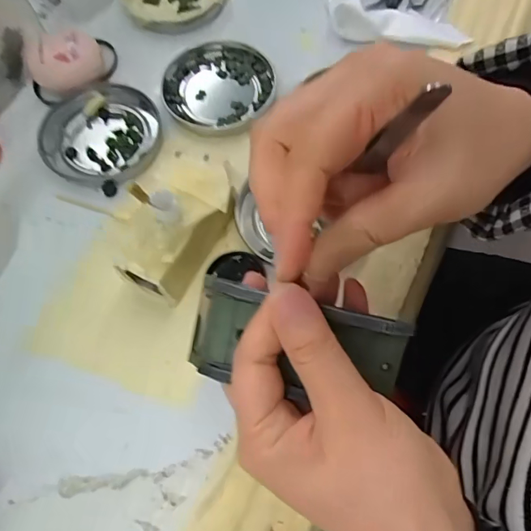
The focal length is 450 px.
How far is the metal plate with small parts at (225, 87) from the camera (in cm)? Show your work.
Endpoints: (160, 87), (276, 87)
True size: about 8.2 cm
Apparent size = 276 - 160 = 116 px
Distance = focal length * true size / apparent size = 450 * 8.2 / 116 = 31.8 cm
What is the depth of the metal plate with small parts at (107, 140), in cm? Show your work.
Endpoints: (37, 138), (162, 138)
True size: about 8.5 cm
Apparent size = 162 - 37 = 125 px
Distance = focal length * true size / apparent size = 450 * 8.5 / 125 = 30.6 cm
